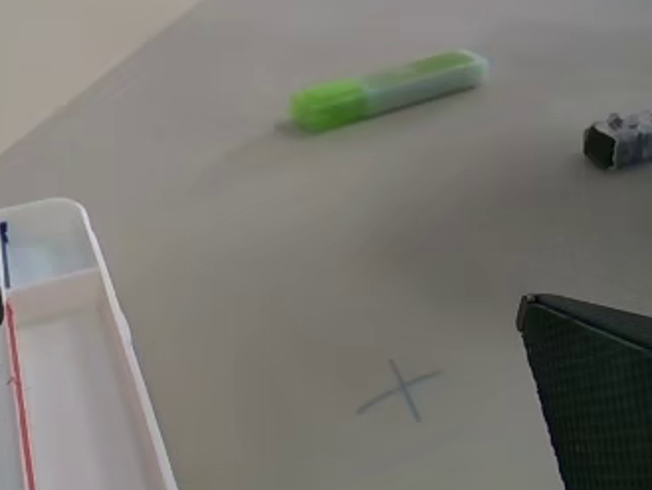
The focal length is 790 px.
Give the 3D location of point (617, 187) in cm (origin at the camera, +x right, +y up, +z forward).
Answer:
(12.5, 2.5, 36.5)

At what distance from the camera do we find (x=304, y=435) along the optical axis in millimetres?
236

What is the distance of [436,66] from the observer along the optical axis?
438mm

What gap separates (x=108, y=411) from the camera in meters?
0.241

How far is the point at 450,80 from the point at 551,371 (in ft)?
1.158

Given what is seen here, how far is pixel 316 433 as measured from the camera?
237 mm

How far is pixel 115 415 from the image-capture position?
24.0 cm

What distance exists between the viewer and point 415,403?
24.7 cm

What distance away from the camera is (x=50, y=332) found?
0.902 ft

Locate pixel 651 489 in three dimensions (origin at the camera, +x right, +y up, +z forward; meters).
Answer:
(0.030, -0.023, 0.079)

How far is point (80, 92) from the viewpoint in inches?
18.68

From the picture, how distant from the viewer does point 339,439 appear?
9.25 inches

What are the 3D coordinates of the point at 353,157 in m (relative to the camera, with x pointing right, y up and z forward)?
(0.012, 0.042, 0.389)
